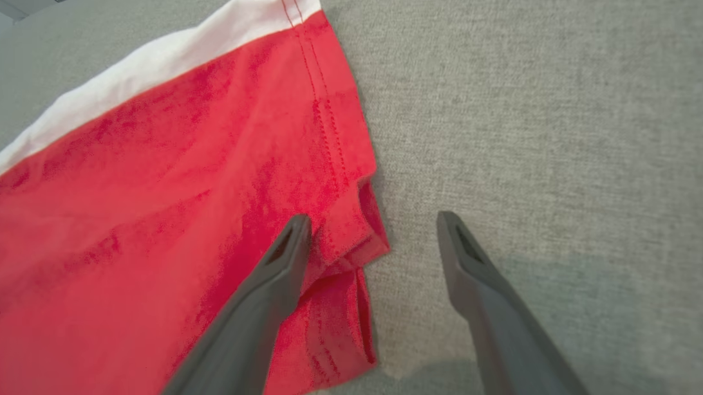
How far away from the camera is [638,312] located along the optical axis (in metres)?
0.07

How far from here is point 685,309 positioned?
2.77 inches

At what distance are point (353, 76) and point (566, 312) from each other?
0.336 feet

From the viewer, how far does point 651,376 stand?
0.07 metres

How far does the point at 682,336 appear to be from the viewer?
7.0cm

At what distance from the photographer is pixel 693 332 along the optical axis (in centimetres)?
6.9

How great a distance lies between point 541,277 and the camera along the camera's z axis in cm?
8.3

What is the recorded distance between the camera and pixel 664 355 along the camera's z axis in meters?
0.07

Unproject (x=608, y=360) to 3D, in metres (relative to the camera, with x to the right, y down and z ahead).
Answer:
(0.063, 0.040, 0.074)

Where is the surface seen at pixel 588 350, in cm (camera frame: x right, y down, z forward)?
(5.9, 3.9, 7.6)

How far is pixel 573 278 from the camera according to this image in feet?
0.26

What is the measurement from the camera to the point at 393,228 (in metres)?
0.10

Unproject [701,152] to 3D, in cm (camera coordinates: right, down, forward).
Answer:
(9.1, -1.2, 7.6)
